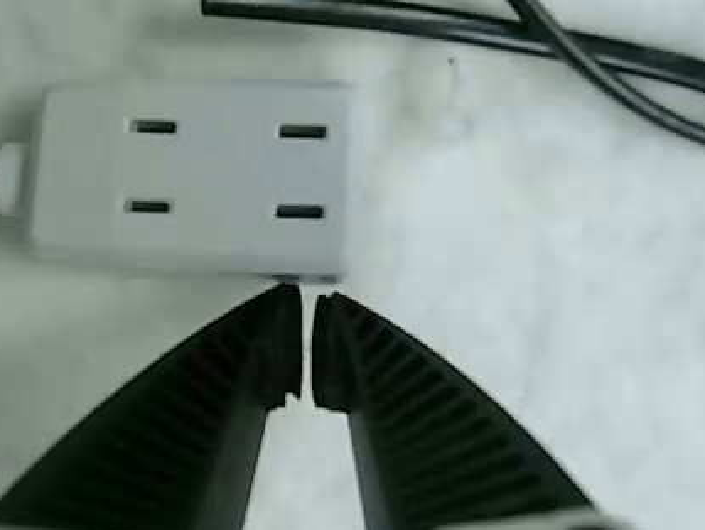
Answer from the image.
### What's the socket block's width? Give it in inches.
1.2 inches

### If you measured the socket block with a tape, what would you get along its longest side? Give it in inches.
2.1 inches

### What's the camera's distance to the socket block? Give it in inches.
4.9 inches

